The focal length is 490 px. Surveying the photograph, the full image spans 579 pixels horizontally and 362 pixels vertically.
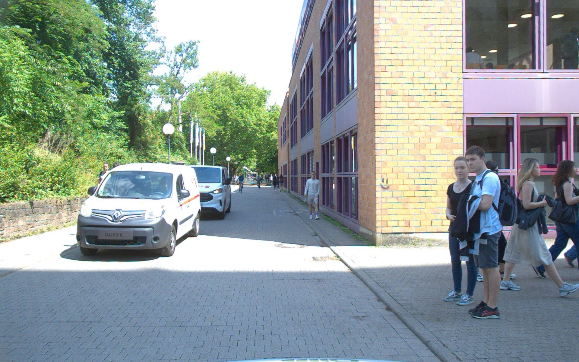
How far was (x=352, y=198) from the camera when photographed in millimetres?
15065

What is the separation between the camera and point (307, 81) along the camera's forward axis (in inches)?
1069

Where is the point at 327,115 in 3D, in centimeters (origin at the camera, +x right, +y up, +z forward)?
(128, 229, 1863)

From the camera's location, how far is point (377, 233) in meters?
10.8

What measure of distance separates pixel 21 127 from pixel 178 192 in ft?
24.7

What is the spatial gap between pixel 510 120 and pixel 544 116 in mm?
765

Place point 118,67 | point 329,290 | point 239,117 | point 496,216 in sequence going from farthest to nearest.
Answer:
point 239,117 > point 118,67 > point 329,290 > point 496,216

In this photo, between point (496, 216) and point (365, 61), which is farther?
point (365, 61)

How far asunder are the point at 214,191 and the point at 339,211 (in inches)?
179

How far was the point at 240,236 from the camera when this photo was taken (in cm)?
1316

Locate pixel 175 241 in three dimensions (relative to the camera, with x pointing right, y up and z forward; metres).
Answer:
(-2.41, -1.22, 9.84)

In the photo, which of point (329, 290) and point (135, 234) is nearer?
point (329, 290)

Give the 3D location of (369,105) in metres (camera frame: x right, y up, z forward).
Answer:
(1.75, 1.61, 11.32)

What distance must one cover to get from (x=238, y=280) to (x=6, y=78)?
6.62 metres

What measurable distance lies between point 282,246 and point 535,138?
12270mm

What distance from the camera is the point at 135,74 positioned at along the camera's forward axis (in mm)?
33739

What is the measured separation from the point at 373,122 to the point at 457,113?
6.12ft

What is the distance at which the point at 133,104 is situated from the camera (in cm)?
4137

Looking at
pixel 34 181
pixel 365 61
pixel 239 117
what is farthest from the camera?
pixel 239 117

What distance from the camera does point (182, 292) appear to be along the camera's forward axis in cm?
675

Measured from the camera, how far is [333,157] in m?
19.2

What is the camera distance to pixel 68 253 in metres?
9.85

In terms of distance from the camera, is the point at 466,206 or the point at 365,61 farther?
the point at 365,61
